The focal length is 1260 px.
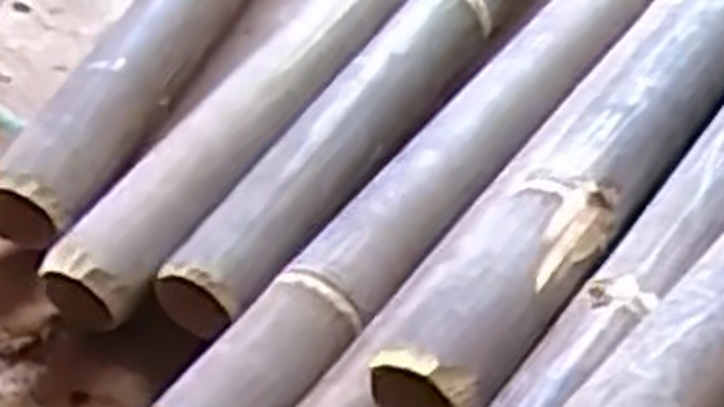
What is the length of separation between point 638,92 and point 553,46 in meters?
0.137

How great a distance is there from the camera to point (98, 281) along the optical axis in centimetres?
71.0

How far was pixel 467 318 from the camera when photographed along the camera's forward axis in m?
0.624

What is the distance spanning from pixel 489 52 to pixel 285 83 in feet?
0.493

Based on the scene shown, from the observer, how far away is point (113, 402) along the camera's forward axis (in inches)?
28.21

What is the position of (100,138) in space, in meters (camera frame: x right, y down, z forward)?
(-0.163, -0.041, 0.787)

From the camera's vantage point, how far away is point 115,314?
72.1 centimetres

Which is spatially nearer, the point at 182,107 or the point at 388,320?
the point at 388,320

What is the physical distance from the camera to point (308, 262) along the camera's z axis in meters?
0.714

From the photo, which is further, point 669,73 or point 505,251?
point 669,73

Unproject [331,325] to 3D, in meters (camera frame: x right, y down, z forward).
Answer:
(-0.017, 0.067, 0.695)

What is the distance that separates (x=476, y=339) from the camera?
612mm

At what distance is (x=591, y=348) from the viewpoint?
1.991ft

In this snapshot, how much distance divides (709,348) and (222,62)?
0.422 meters

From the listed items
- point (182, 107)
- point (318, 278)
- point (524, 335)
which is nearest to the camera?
point (524, 335)

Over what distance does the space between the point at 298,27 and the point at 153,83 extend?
113mm

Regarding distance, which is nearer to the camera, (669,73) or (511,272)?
(511,272)

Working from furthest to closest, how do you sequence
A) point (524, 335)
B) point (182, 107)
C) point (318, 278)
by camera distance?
point (182, 107), point (318, 278), point (524, 335)

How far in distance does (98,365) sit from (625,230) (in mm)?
310

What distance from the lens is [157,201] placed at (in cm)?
76.2

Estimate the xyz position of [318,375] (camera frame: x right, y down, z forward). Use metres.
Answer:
(-0.024, 0.093, 0.683)

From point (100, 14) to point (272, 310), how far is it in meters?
0.381

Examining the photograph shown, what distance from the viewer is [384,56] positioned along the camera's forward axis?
0.851m
